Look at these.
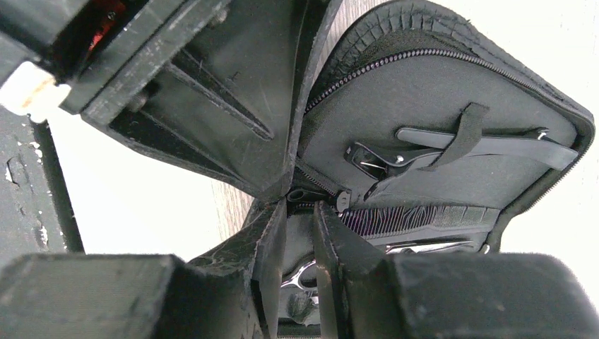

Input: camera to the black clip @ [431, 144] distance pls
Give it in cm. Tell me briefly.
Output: It's 16.2 cm away.
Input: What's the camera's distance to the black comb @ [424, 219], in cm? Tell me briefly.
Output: It's roughly 21.5 cm from the lens.
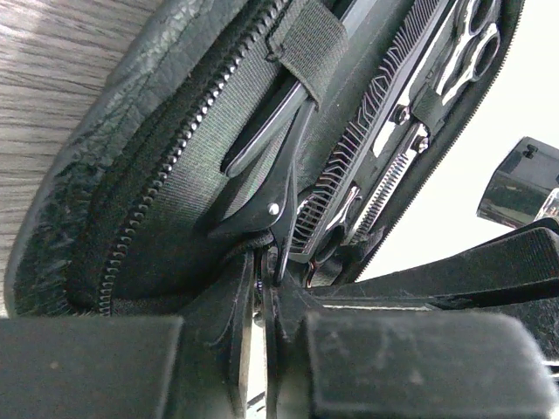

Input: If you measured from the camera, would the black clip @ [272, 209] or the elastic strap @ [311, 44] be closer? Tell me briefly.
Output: Closer: the elastic strap
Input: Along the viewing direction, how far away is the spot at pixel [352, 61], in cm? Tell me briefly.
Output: Looks like 14.0 cm.
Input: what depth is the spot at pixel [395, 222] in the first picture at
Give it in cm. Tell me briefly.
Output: Estimated at 20.4 cm.
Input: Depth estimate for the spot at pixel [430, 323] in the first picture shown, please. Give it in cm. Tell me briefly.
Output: 3.0 cm or so.
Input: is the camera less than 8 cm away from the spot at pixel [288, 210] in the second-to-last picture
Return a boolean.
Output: False
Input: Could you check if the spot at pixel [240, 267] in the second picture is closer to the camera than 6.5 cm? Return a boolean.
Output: False
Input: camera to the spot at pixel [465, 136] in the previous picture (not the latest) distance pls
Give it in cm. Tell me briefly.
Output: Roughly 16.4 cm.
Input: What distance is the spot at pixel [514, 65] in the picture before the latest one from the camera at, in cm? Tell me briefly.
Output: That's 15.4 cm.
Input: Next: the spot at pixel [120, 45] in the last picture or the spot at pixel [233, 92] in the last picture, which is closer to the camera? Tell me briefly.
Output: Going with the spot at pixel [120, 45] in the last picture.
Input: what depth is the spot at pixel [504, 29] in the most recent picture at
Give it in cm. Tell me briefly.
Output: I'd estimate 19.7 cm.
